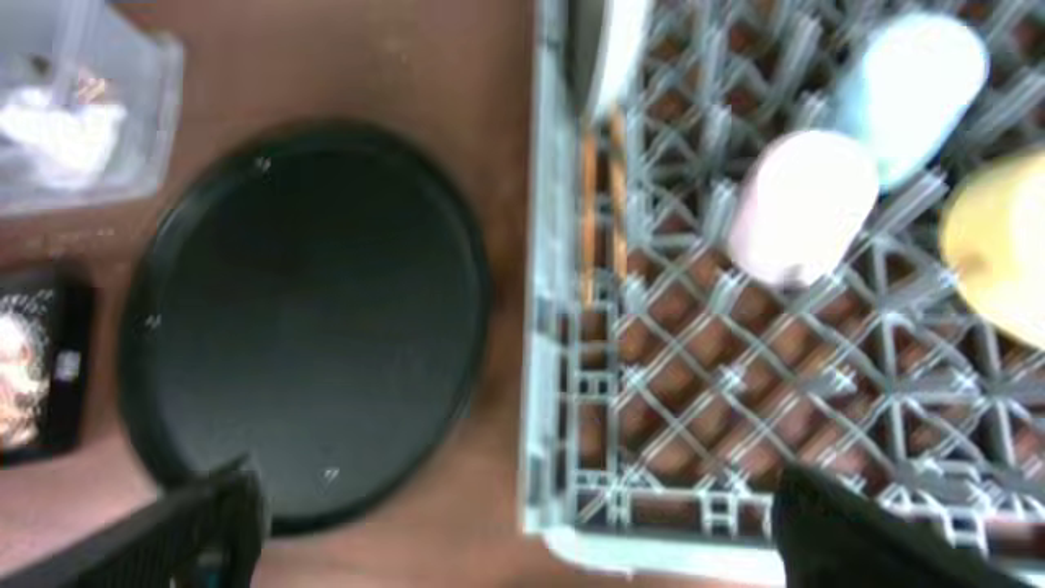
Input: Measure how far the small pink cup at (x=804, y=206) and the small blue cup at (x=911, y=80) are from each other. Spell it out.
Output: Three inches.
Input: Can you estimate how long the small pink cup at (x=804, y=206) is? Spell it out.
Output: Four inches.
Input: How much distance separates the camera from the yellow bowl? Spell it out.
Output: Eleven inches.
